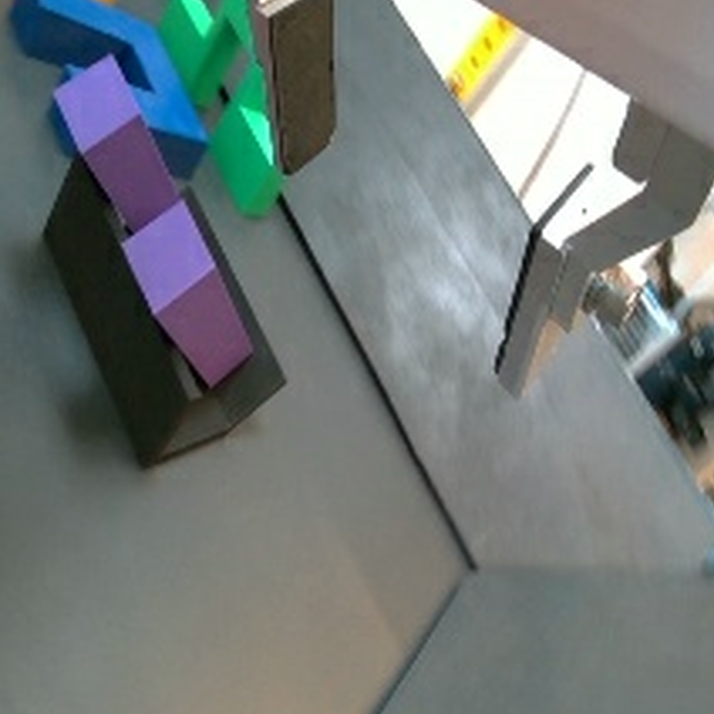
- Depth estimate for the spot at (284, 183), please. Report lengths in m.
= 0.50
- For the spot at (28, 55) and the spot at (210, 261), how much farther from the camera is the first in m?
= 0.13
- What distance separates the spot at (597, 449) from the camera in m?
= 0.46
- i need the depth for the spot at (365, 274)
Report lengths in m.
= 0.48
